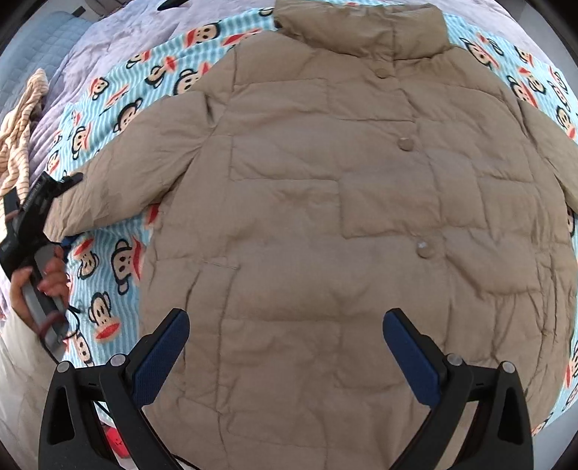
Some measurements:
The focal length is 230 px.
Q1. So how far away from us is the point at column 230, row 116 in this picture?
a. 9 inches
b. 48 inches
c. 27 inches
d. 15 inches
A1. a.

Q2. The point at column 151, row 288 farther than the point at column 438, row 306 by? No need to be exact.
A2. 2 inches

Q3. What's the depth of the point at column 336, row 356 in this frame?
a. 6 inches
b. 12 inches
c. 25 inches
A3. a.

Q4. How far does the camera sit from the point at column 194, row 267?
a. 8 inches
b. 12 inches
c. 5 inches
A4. a.

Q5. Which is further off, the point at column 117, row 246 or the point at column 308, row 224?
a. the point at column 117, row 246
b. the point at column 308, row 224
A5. a.

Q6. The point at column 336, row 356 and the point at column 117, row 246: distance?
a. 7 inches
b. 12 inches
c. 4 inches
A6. b.

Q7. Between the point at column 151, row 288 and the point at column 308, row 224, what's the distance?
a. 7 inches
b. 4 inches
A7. a.

